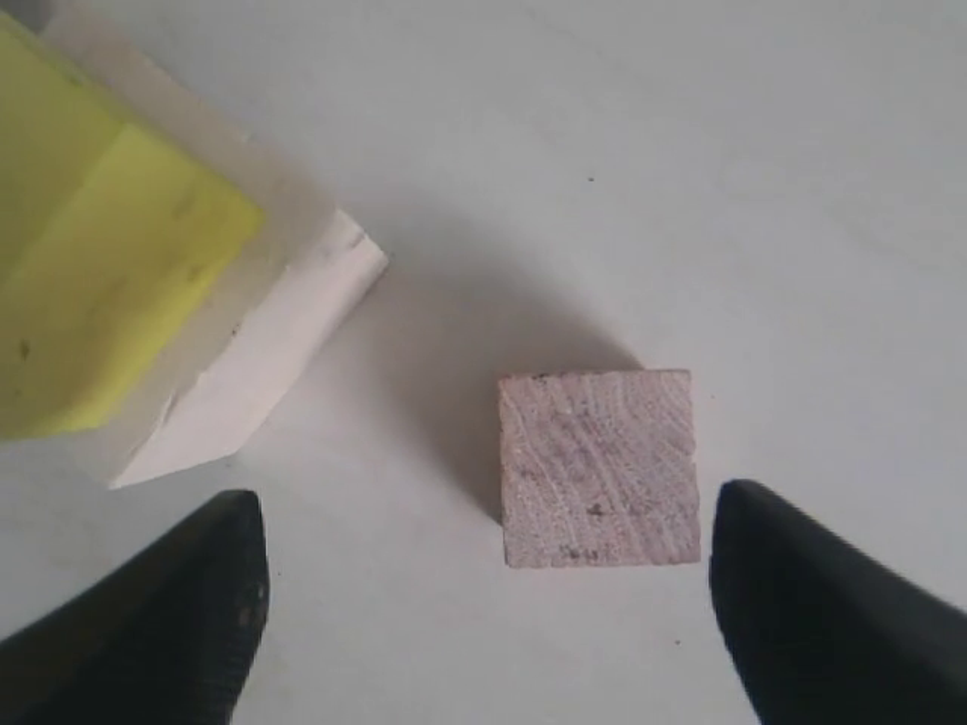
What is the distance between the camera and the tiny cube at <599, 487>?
The depth is 18.8 centimeters.
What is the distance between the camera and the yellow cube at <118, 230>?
The depth is 12.0 centimeters.
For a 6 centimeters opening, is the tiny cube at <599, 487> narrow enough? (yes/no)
Yes
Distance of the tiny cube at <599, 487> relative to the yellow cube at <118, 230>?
~12.4 centimeters
